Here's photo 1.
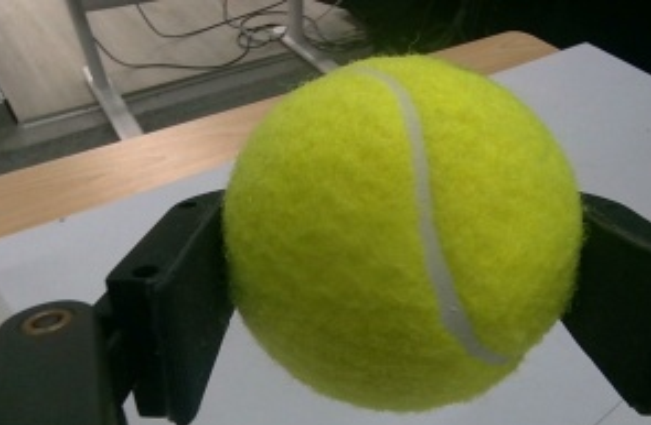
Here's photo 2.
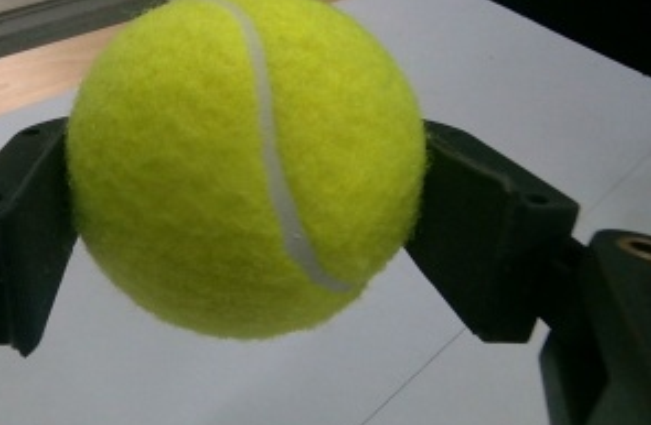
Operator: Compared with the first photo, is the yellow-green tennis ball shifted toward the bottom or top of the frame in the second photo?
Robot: Top
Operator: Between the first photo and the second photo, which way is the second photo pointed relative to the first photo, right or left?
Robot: Right
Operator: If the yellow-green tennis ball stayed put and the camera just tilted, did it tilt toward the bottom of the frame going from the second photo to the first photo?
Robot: No
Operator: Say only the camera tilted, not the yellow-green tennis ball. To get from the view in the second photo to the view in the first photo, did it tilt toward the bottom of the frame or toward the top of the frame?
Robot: Toward the top of the frame
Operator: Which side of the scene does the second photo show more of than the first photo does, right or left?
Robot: Right
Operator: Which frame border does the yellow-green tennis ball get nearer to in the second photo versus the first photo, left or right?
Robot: Left
